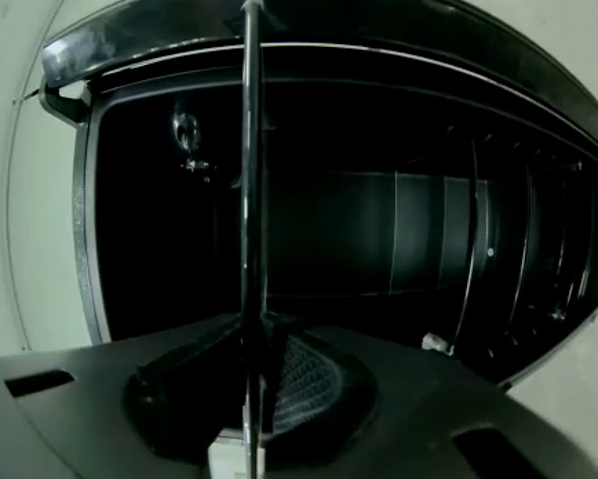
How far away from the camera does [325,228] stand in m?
0.459

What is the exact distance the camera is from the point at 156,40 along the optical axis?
79 mm

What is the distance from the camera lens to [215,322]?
95 millimetres

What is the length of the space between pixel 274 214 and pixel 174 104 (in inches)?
12.68

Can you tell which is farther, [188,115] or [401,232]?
[401,232]

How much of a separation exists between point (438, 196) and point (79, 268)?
0.659 metres

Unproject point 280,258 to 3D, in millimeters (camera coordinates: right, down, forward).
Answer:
(-40, 43, 457)

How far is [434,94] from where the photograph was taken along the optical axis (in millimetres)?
142

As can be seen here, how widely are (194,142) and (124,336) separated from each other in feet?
0.680

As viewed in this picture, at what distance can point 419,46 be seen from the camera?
0.354 feet

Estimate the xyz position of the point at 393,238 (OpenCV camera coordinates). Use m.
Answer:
(0.218, 0.000, 0.478)

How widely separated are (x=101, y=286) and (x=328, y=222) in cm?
41.0

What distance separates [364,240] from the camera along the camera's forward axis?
473 millimetres

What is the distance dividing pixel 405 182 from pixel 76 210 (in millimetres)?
574

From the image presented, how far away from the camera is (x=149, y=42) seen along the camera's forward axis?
0.256 feet

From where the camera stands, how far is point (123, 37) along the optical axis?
0.220ft

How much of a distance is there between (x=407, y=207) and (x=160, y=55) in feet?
1.701

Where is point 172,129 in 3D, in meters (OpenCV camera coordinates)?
(-0.113, -0.101, 0.151)

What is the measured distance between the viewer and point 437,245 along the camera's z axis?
0.493 m

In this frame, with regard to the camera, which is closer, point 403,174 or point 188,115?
point 188,115
